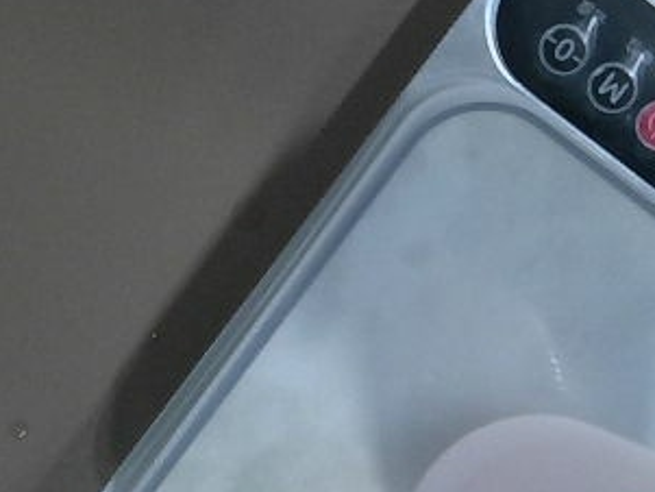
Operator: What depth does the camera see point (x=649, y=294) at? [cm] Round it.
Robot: 22 centimetres
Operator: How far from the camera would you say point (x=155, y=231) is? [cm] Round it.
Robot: 25 centimetres
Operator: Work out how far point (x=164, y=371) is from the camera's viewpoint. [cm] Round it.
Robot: 26 centimetres
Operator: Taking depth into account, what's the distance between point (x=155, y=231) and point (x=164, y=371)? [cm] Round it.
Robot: 4 centimetres
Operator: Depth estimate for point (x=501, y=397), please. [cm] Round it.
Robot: 23 centimetres
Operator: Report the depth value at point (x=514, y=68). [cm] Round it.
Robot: 23 centimetres
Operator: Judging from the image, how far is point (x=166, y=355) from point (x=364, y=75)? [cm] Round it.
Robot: 9 centimetres
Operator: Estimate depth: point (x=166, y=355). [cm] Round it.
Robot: 26 centimetres
